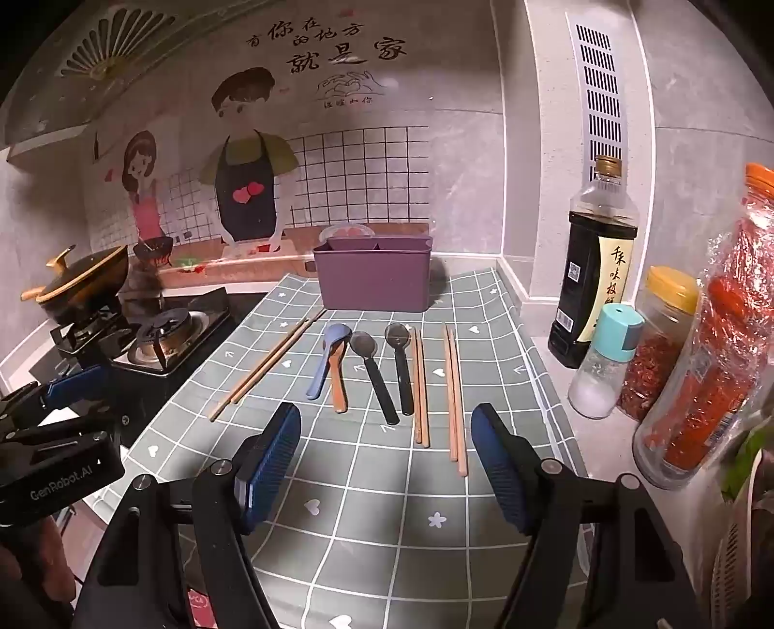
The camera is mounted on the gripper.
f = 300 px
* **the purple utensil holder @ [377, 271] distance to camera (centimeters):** 45
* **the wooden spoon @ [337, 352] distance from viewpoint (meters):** 0.39
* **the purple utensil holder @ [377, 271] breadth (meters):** 0.18
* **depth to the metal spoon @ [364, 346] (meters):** 0.40
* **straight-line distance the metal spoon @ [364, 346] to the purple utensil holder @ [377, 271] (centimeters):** 12
